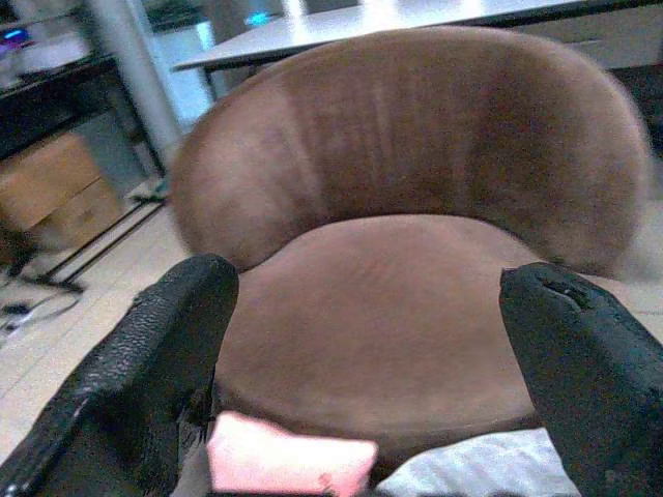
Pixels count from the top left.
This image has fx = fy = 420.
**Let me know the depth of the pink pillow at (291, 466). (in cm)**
59.1

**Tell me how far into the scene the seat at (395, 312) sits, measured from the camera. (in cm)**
67.2

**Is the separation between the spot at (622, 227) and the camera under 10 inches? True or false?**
False.

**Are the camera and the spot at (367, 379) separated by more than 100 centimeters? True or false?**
False.

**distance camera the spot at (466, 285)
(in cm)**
70.2

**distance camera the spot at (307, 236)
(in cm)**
95.0

